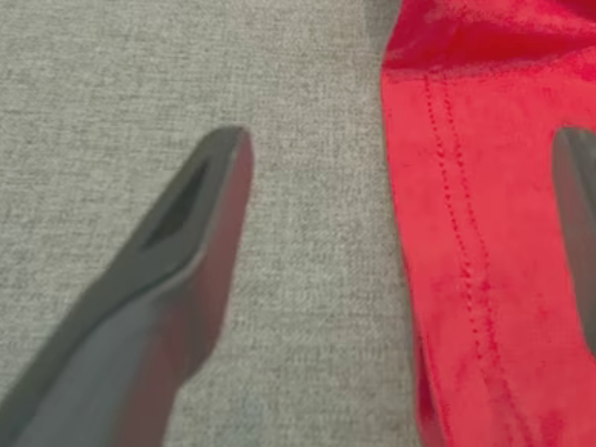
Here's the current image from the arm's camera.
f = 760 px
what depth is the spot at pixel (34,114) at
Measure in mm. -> 192 mm.
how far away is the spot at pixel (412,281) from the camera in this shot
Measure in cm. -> 16.1 cm.
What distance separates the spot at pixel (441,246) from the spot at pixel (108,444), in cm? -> 10.5 cm.
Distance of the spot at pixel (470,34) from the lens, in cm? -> 18.7 cm.
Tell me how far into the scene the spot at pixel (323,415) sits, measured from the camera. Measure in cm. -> 15.1 cm.
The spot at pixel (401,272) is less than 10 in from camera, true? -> Yes.
